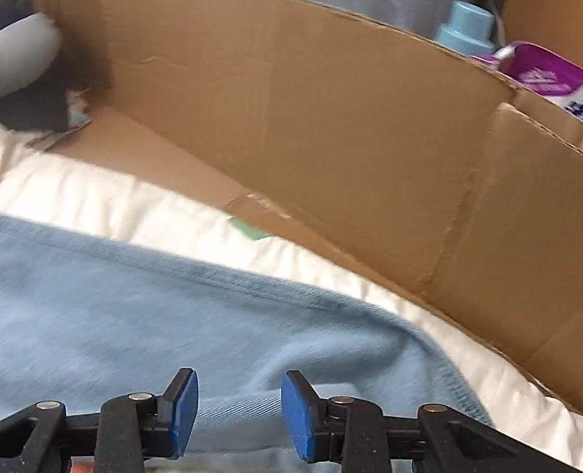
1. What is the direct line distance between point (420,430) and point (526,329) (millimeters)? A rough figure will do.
approx 277 mm
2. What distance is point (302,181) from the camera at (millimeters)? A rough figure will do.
The depth is 405 mm.
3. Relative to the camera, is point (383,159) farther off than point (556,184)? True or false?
True.
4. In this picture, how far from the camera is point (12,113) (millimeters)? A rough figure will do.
444 mm from the camera.
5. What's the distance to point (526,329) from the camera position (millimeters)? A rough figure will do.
Roughly 302 mm.
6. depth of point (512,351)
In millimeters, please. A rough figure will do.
Roughly 323 mm from the viewpoint.
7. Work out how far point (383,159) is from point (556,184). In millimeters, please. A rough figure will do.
It comes to 146 mm.
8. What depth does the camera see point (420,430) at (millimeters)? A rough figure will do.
About 80 mm.
